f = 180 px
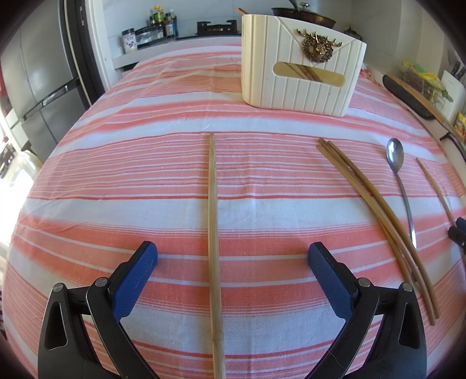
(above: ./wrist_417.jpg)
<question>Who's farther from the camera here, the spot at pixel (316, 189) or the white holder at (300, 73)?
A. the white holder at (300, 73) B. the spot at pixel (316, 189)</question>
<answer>A.</answer>
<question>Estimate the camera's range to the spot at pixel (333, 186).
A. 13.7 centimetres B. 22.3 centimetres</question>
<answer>A.</answer>
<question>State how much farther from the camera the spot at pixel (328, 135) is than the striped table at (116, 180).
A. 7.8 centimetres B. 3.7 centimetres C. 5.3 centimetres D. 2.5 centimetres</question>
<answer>B.</answer>
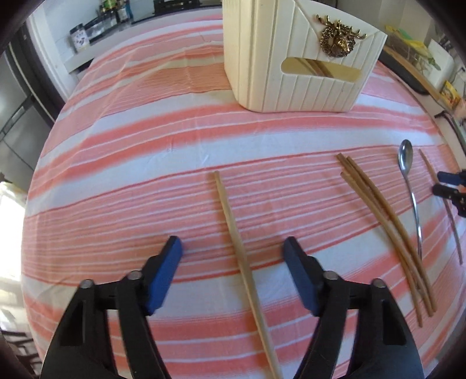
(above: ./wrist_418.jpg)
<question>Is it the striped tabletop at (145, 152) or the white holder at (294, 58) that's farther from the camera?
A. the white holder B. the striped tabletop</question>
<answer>B.</answer>
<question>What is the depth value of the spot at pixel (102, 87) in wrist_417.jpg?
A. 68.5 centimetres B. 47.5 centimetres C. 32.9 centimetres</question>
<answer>B.</answer>
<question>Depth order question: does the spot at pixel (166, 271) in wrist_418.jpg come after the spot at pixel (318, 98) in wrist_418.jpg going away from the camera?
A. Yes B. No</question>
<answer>B.</answer>
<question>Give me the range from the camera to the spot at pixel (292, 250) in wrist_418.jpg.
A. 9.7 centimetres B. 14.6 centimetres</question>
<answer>A.</answer>
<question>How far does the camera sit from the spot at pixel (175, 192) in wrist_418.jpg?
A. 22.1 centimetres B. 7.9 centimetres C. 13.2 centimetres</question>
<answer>C.</answer>
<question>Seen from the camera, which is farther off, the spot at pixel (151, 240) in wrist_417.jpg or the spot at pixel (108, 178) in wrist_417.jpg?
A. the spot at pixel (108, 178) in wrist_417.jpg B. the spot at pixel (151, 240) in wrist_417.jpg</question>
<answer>A.</answer>
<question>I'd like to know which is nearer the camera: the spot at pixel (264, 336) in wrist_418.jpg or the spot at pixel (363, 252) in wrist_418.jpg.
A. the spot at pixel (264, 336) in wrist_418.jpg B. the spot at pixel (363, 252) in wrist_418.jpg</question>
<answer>A.</answer>
